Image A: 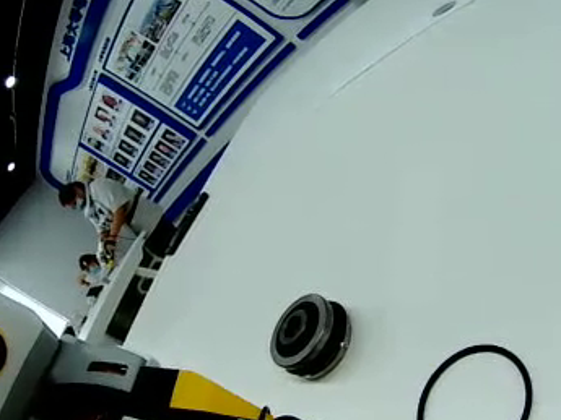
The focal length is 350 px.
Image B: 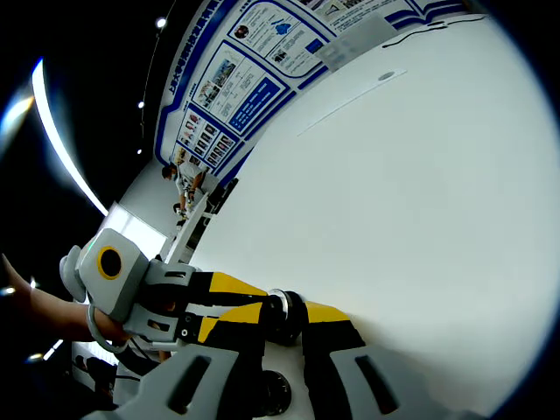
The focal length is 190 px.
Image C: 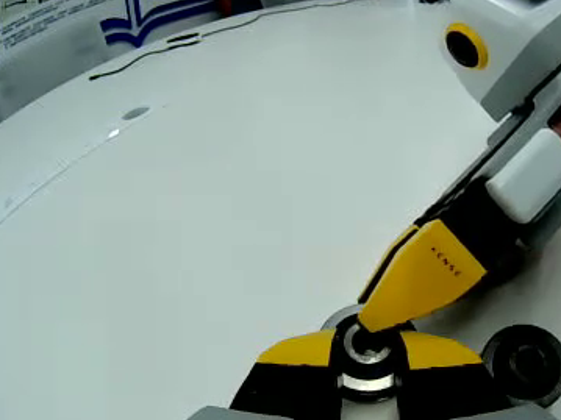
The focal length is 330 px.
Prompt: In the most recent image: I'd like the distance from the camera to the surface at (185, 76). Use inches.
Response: 20.3

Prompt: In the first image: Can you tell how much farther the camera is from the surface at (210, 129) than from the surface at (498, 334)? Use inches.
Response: 110.3

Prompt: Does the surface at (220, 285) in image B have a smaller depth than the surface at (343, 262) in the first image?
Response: Yes.

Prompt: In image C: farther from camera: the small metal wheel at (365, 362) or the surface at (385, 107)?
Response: surface at (385, 107)

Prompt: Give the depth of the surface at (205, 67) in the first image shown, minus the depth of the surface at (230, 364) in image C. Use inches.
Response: 90.2

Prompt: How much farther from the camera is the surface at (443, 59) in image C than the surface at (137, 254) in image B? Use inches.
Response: 12.3

